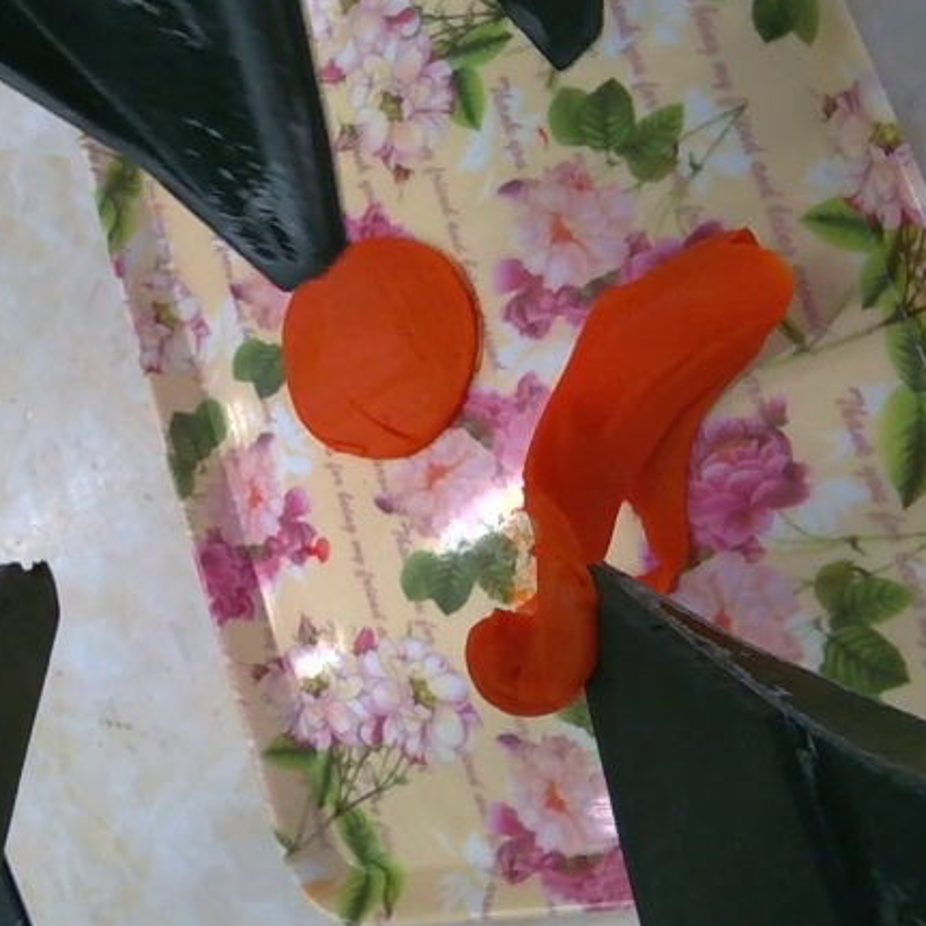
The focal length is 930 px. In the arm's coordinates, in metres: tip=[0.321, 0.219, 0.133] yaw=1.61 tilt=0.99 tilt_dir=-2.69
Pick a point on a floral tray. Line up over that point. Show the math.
Floral tray: pixel (888, 551)
Spot straight below the gripper: (537, 541)
Offset right in the image ≈ 0.081 m
Offset up in the image ≈ 0.002 m
Image right, in the arm's axes = (cos(yaw), sin(yaw)) = (cos(1.61), sin(1.61)) = (-0.039, 0.999)
Image up, in the arm's axes = (-sin(yaw), cos(yaw)) = (-0.999, -0.039)
Move = offset right × image right + offset up × image up = 0.081 × (-0.039, 0.999) + 0.002 × (-0.999, -0.039) = (-0.005, 0.081) m
Target = tip + move = (0.321, 0.219) + (-0.005, 0.081) = (0.316, 0.300) m
Distance to move = √((-0.005)² + 0.081²) = 0.081 m
Already lined up (within 0.02 m)? 0.081 ≥ 0.02, so no
